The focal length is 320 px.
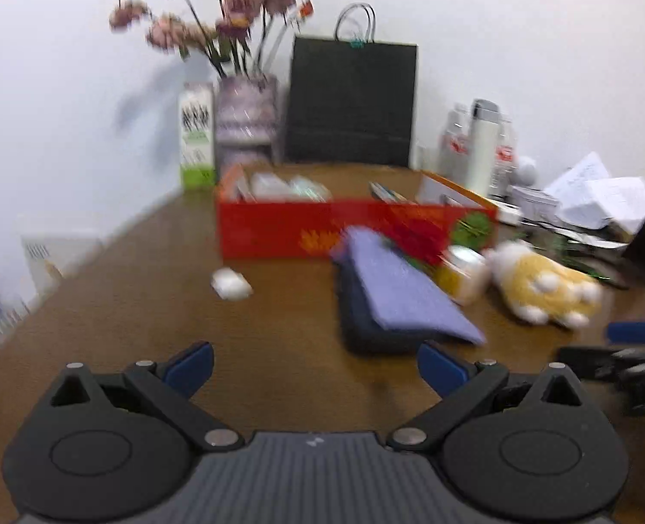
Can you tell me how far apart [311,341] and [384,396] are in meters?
0.068

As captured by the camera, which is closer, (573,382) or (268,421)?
(573,382)

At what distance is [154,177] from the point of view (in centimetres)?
72.7

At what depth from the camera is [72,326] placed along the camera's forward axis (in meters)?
0.211

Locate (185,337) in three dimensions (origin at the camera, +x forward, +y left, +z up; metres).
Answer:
(0.220, 0.102, -0.056)

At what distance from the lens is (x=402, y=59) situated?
52.7cm

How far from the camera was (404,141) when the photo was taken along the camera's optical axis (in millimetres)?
596

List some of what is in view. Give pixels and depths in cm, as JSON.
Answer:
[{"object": "flat purple fabric pouch", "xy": [401, 295], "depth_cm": 22.7}]

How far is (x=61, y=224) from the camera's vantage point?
768 mm

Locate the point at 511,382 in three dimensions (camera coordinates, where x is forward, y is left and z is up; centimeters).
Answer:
(8.0, -5.8, -3.6)

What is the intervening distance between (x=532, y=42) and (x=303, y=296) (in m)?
0.881

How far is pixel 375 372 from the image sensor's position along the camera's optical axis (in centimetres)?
20.2

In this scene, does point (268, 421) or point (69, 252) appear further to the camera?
point (69, 252)

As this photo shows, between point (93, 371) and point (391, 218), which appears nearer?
point (93, 371)

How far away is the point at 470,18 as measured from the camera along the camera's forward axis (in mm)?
552

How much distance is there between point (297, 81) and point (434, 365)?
0.589 meters

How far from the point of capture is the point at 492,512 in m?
0.034

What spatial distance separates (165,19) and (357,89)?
39.1cm
